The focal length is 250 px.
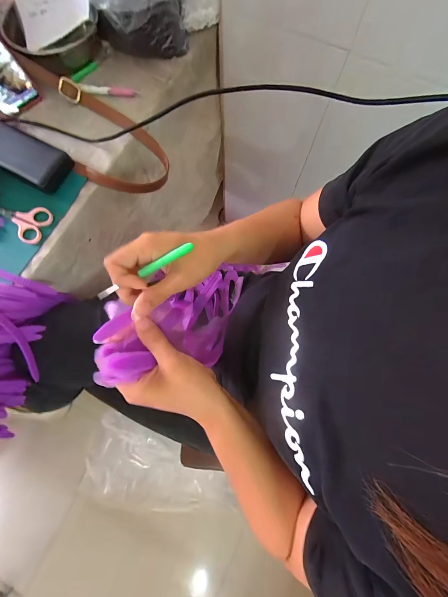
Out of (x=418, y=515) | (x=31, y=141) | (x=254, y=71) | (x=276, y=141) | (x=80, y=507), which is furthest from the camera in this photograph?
(x=80, y=507)

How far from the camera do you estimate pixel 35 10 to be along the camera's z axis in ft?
1.36

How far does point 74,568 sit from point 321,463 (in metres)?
1.55

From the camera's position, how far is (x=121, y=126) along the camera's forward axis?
1.364ft

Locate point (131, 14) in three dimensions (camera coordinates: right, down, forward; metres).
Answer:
(-0.148, -0.453, 0.391)

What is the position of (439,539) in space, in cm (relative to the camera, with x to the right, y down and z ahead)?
(12.0, 13.4, 13.7)

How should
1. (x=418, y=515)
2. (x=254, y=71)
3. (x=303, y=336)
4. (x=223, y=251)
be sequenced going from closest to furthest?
(x=418, y=515) < (x=303, y=336) < (x=223, y=251) < (x=254, y=71)

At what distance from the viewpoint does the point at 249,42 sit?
1.496ft

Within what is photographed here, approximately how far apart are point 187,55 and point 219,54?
0.08 metres

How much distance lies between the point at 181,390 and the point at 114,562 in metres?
1.58

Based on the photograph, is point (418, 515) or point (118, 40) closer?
point (418, 515)

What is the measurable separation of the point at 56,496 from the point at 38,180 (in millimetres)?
1496

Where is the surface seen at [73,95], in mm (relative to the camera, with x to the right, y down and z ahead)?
(-261, -352, 426)

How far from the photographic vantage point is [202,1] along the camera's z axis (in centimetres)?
43.0

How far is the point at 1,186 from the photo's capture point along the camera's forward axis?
1.307 feet

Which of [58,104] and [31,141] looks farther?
[58,104]

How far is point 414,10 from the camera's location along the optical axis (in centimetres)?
36.6

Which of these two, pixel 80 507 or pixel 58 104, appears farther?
pixel 80 507

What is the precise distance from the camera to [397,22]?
1.251 feet

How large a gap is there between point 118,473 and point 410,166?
87.4 cm

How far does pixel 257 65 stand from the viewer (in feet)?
1.66

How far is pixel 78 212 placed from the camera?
38.3 cm

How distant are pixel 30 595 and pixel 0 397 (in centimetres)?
124.7
